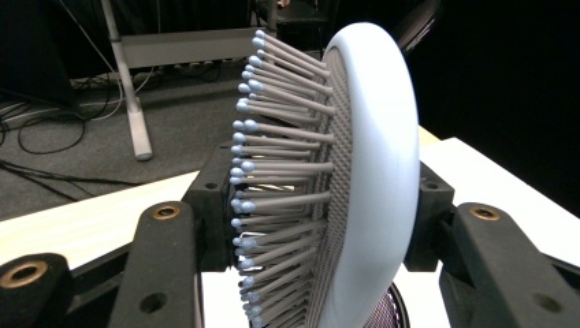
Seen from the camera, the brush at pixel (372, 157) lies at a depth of 6.3 cm.
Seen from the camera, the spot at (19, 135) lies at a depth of 129.9 cm.
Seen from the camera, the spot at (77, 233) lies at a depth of 31.2 cm.
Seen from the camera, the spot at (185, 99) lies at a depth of 168.0 cm.
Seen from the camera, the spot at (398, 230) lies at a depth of 6.3 cm.
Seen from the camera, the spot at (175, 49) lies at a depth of 142.4 cm.
